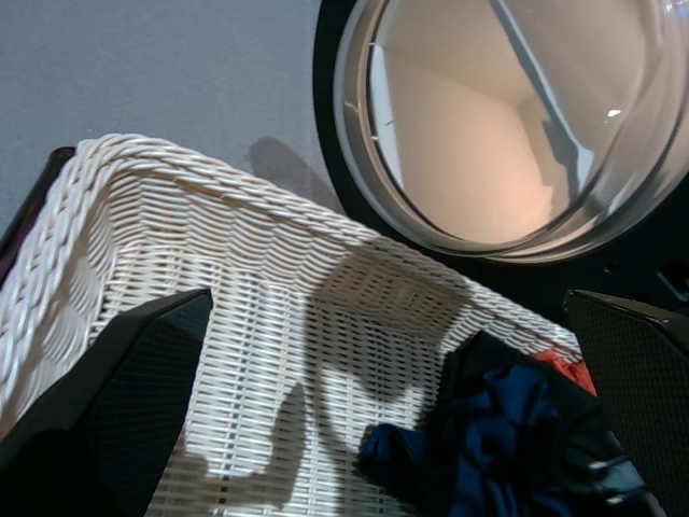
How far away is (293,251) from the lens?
0.239m

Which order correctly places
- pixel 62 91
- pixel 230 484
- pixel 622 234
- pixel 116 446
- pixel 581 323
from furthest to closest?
pixel 62 91 > pixel 622 234 > pixel 230 484 > pixel 581 323 > pixel 116 446

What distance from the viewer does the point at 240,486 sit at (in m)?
0.209

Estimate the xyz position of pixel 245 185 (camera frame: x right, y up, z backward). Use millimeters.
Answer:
(-46, 37, -207)

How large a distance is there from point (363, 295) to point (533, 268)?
0.580 ft

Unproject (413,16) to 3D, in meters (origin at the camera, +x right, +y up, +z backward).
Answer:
(0.059, 0.194, -0.330)

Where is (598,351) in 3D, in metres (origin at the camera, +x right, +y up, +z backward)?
(0.061, -0.021, -0.098)

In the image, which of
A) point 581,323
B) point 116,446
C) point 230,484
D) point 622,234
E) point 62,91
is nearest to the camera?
point 116,446

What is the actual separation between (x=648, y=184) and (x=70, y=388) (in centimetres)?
34.3

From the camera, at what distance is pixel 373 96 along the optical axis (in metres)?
0.361

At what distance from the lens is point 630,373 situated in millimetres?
86

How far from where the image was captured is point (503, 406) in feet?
0.886

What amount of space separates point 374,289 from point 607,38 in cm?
22.5

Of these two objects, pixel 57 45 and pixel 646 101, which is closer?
pixel 646 101

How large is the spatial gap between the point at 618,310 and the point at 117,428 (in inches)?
3.95

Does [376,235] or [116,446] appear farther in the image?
[376,235]

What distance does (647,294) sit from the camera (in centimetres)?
32.2

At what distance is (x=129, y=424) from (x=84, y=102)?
68.2 centimetres

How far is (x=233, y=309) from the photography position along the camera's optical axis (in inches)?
9.36

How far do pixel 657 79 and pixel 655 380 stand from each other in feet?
0.888

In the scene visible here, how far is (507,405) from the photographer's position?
27.0 cm

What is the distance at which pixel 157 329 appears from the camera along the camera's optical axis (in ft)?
0.265

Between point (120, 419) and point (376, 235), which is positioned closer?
point (120, 419)
